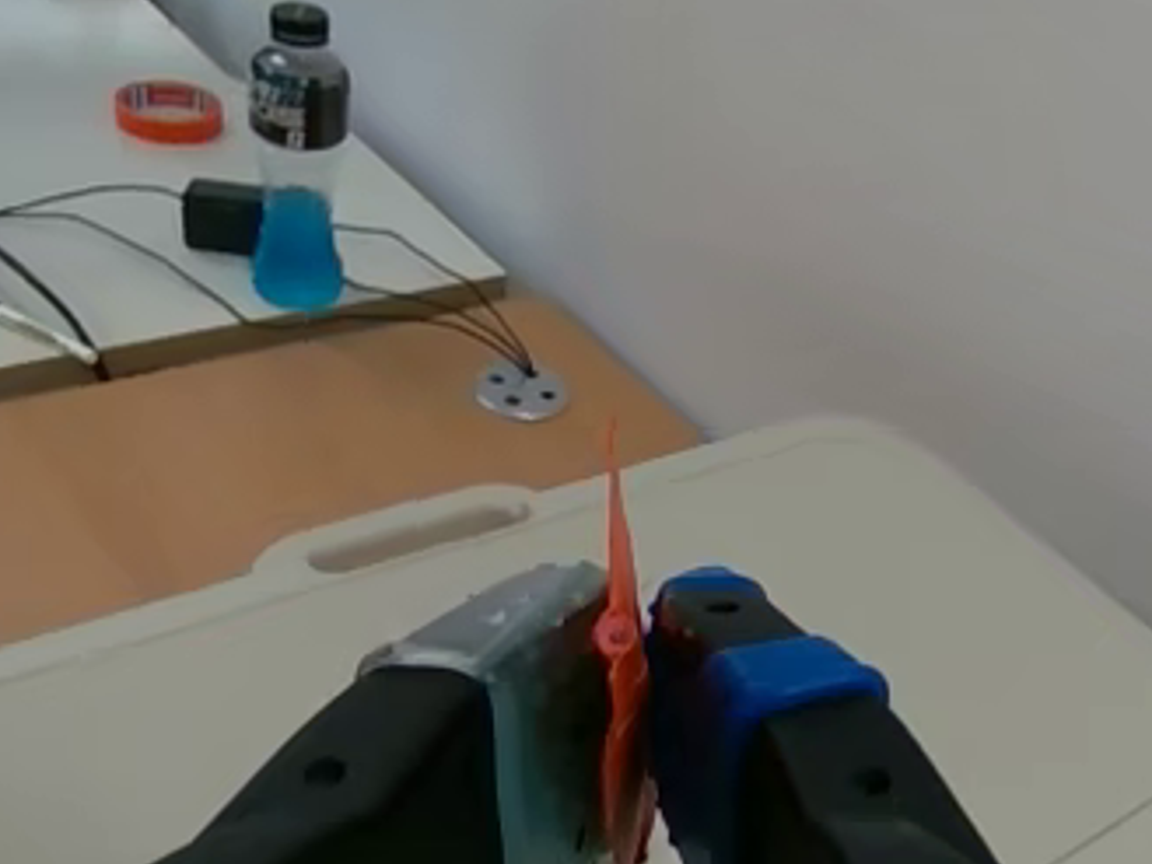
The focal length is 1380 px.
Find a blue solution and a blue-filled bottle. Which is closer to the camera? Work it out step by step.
Blue solution: at (299, 257), depth: about 107.2 cm
Blue-filled bottle: at (299, 106), depth: about 97.3 cm
Depths: 97.3 < 107.2
Answer: blue-filled bottle
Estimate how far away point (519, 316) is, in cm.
116.4
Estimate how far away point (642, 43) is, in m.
1.000
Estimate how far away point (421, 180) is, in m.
1.286
